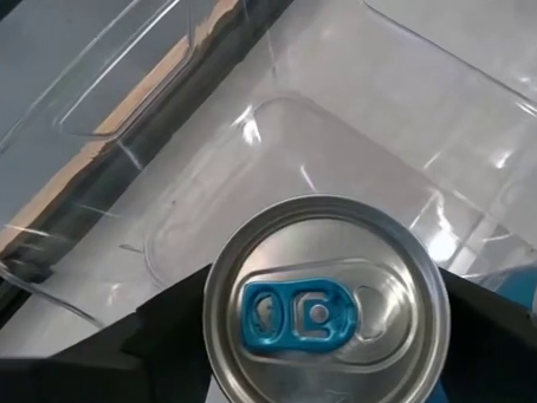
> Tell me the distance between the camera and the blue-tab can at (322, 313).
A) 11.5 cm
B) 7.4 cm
B) 7.4 cm
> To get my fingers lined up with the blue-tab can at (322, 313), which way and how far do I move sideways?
0.4 cm left
